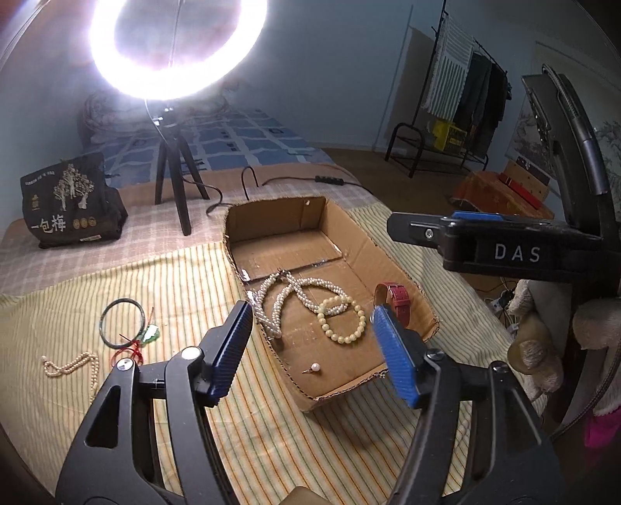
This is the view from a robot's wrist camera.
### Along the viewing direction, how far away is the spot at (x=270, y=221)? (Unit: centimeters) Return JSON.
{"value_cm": 35.2}

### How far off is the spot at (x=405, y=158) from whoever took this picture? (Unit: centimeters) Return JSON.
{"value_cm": 202.2}

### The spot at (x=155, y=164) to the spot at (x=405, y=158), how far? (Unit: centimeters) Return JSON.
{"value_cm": 206.3}

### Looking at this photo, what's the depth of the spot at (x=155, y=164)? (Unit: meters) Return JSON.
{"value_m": 0.555}

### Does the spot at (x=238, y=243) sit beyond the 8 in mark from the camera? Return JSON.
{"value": true}

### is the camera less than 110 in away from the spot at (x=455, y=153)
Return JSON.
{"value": true}

